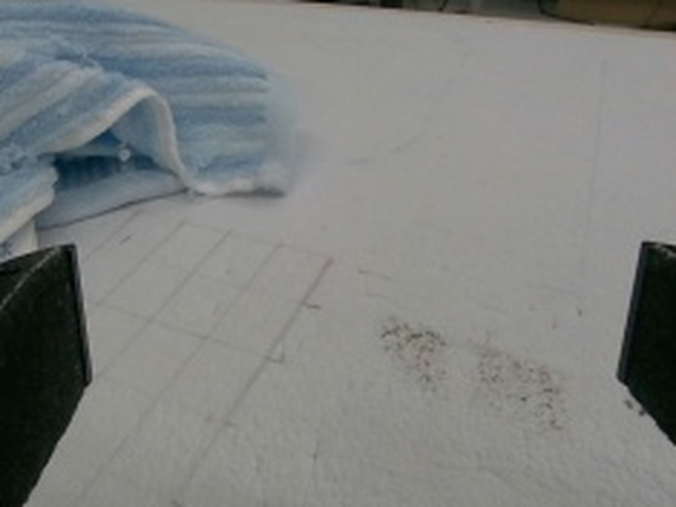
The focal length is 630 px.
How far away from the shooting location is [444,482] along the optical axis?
0.467 feet

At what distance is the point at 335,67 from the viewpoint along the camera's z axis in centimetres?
34.4

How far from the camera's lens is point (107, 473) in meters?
0.142

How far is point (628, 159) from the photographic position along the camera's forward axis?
259 millimetres

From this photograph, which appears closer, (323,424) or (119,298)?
(323,424)

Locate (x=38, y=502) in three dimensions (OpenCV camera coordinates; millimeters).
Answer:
(-67, 56, 135)

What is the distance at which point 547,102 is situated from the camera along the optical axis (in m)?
0.303

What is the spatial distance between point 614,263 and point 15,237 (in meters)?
0.196

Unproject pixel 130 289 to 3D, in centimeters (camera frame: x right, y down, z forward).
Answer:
(-6.6, 1.1, 19.4)

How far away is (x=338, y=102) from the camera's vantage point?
1.008 feet

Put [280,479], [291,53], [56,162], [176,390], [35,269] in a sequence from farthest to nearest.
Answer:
[291,53] > [56,162] > [176,390] > [280,479] > [35,269]

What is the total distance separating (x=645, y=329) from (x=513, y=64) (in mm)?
274

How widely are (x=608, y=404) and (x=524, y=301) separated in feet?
0.132

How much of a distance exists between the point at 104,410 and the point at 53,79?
0.112 metres

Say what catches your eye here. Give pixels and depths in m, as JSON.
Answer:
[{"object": "towel", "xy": [10, 122], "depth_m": 0.199}]

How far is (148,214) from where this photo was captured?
0.228 m

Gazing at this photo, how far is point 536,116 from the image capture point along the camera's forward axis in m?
0.290

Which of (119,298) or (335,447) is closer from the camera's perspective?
(335,447)
